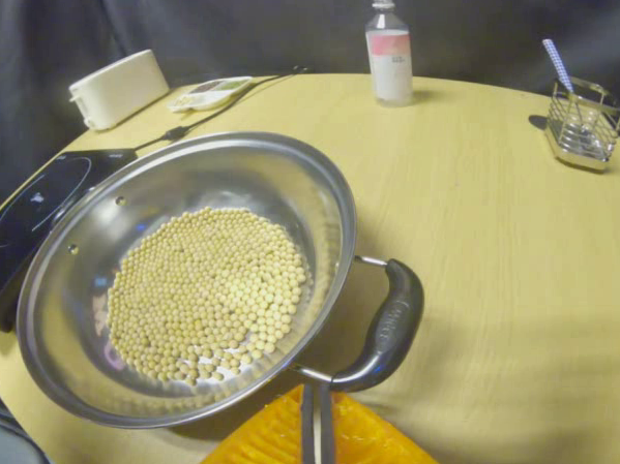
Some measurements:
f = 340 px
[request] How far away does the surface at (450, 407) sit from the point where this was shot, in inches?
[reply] 6.5 in
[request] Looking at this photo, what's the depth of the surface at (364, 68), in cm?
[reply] 59.5 cm
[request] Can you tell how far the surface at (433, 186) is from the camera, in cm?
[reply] 31.2 cm
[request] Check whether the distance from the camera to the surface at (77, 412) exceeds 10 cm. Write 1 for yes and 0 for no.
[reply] 1
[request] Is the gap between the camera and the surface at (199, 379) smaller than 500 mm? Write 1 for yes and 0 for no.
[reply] 1
